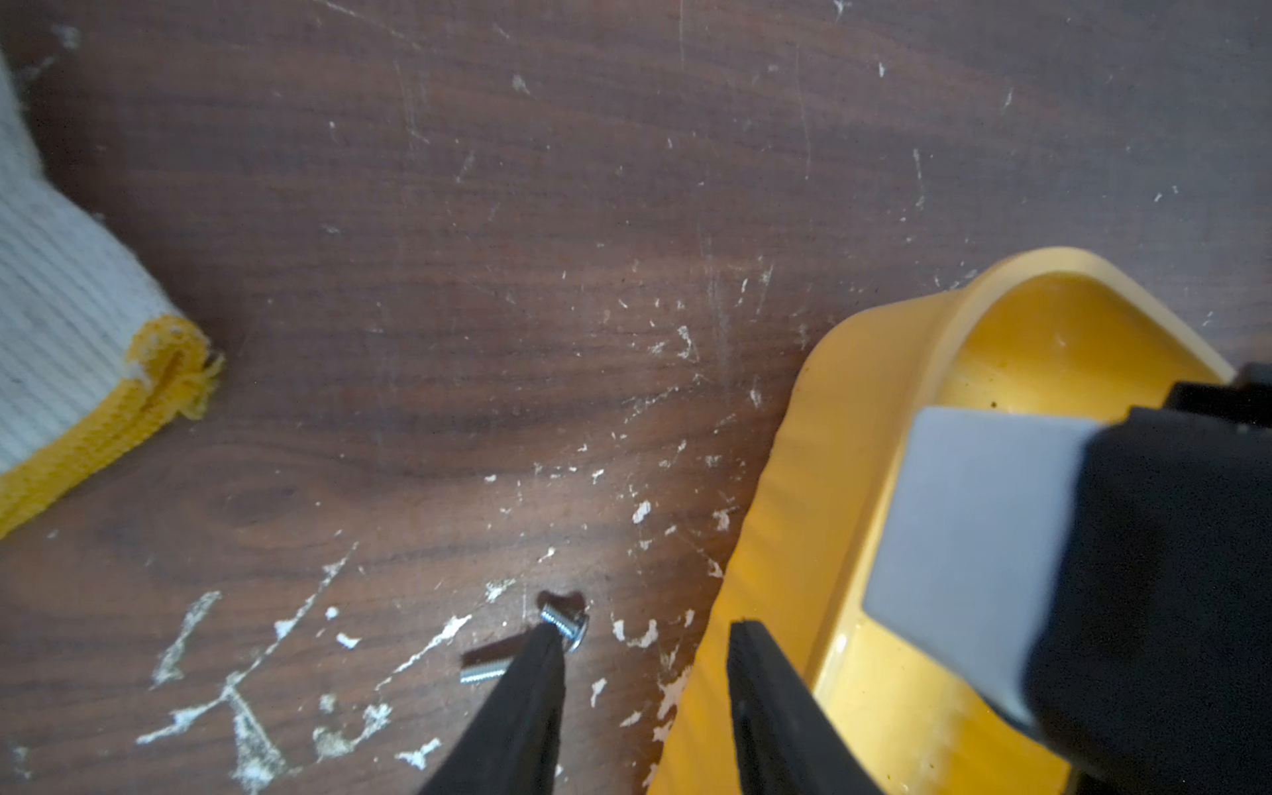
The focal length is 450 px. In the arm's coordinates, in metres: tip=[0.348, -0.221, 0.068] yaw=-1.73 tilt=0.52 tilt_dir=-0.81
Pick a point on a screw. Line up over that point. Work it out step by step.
Screw: at (576, 633)
Spot straight below the gripper: (586, 544)
Gap right in the image ≈ -0.005 m
Gap up in the image ≈ -0.025 m
Image right, in the arm's axes = (cos(yaw), sin(yaw)) = (cos(-1.73), sin(-1.73)) = (-0.159, -0.987)
Image up, in the arm's axes = (-sin(yaw), cos(yaw)) = (0.987, -0.159)
Move = gap right × image right + gap up × image up = -0.005 × (-0.159, -0.987) + (-0.025) × (0.987, -0.159) = (-0.024, 0.009) m
Target = tip + move = (0.348, -0.221) + (-0.024, 0.009) = (0.324, -0.212) m
Length of the move = √((-0.024)² + 0.009²) = 0.026 m
Lined up before the move (within 0.02 m)? 0.026 ≥ 0.02, so no
